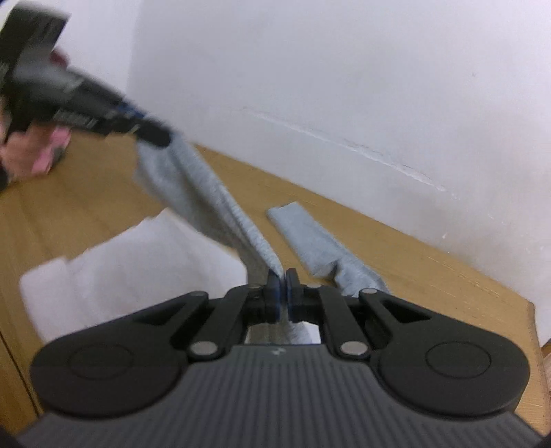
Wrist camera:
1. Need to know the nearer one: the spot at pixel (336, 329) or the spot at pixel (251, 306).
spot at pixel (336, 329)
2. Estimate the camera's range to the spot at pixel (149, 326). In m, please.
0.066
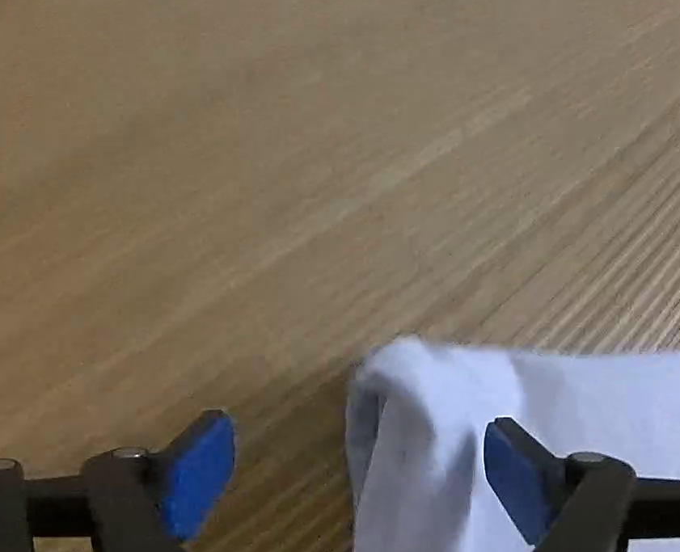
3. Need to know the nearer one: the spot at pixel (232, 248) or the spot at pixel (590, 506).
spot at pixel (590, 506)
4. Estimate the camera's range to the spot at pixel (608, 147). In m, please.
0.261
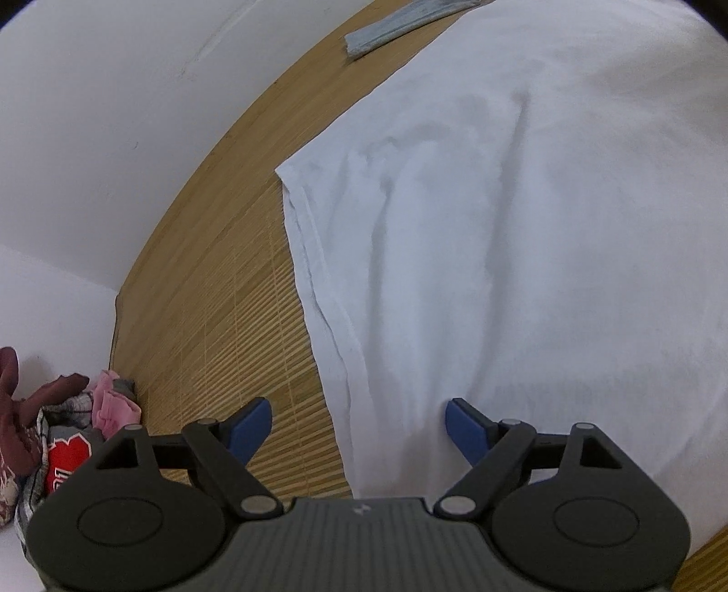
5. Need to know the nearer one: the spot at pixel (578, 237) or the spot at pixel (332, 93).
spot at pixel (578, 237)
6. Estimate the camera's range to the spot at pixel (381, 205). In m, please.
0.227
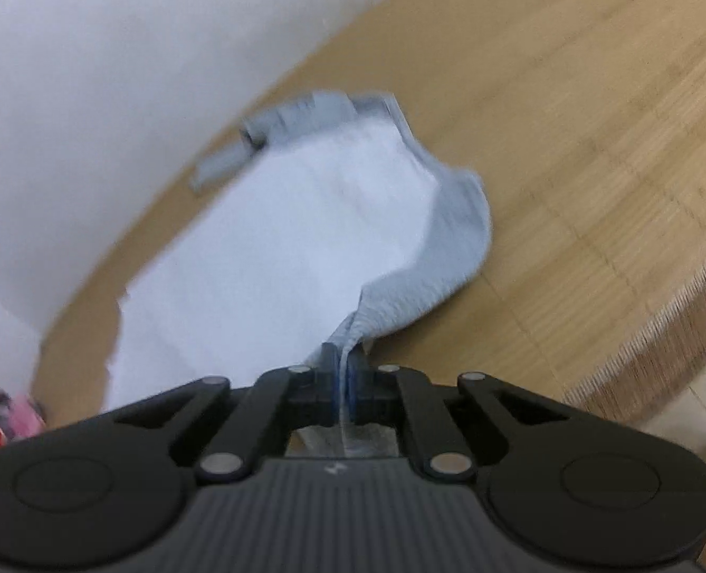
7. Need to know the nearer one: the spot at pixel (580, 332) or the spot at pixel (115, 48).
spot at pixel (580, 332)
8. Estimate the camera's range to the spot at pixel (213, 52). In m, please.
0.561
